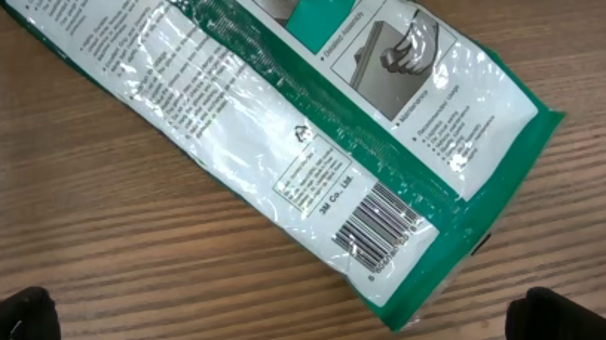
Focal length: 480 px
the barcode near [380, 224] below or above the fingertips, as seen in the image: above
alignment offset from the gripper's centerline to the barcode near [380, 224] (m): 0.044 right; 0.065 down
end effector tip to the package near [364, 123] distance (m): 0.141
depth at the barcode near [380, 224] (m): 0.232
